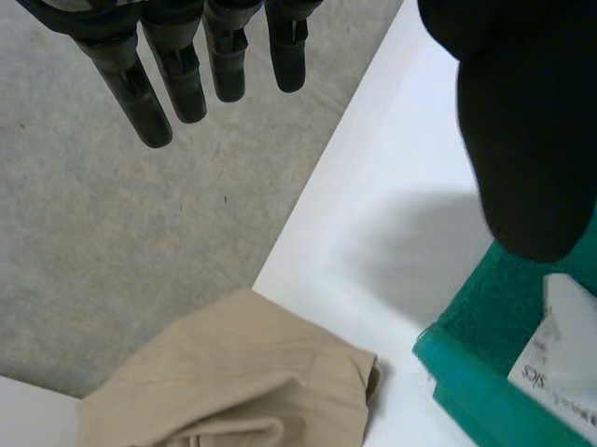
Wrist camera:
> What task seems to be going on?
The robot hand may be handling or folding the beige cloth, though the exact task isn't clear.
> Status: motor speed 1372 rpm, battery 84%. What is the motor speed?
1372 rpm
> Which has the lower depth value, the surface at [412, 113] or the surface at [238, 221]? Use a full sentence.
Out of the surface at [412, 113] and the surface at [238, 221], closest to the camera is the surface at [412, 113].
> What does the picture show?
Black robot fingers hang over a white surface with a folded beige cloth and a teal container holding a white item, with a grey floor below.
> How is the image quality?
The image is fairly well lit but somewhat soft and blurry.
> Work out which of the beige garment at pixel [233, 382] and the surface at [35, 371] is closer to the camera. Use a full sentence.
Between the beige garment at pixel [233, 382] and the surface at [35, 371], the lens is nearest to the beige garment at pixel [233, 382].
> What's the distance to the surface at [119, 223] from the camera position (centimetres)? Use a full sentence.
The depth of the surface at [119, 223] is 52.0 cm.
